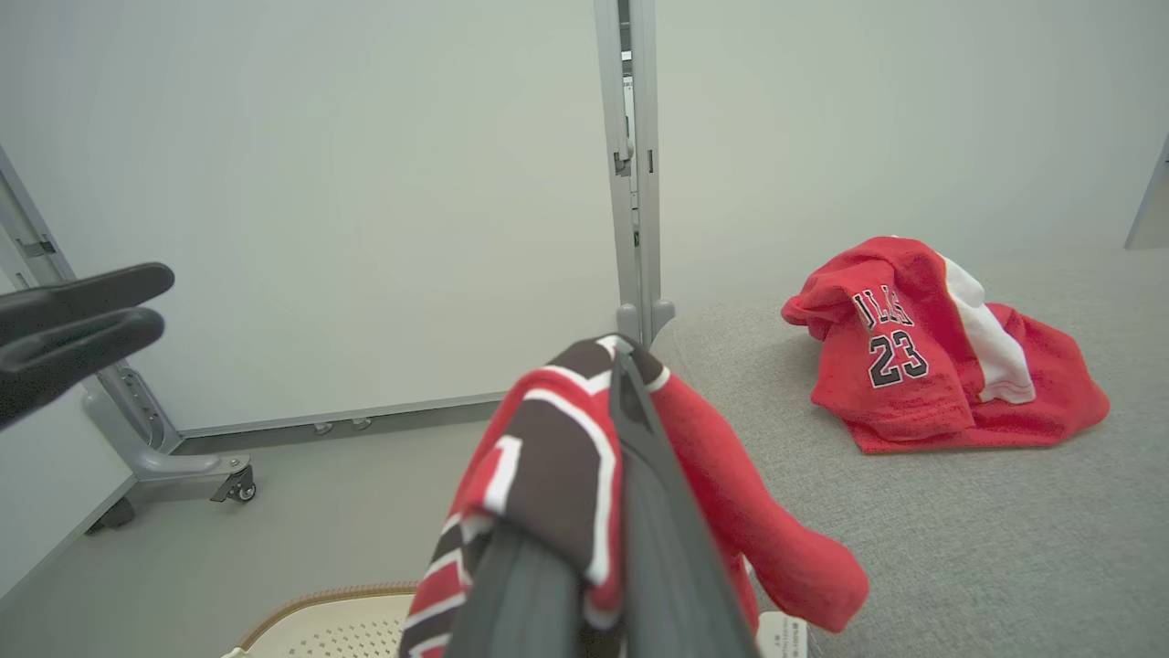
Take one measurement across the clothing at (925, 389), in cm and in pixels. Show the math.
True size ≈ 11.7 cm
Edge pixels: (886, 452), (984, 299)
Apparent size = √((984 - 886)² + (452 - 299)²) = 182 px
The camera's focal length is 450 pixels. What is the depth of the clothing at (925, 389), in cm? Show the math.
Depth = focal length × true size / apparent size = 450 × 11.7 / 182 = 28.9 cm
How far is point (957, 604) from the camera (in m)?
0.208
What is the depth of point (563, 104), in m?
0.679
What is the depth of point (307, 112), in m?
0.659
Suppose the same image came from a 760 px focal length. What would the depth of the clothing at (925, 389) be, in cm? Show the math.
Depth = focal length × true size / apparent size = 760 × 11.7 / 182 = 48.9 cm
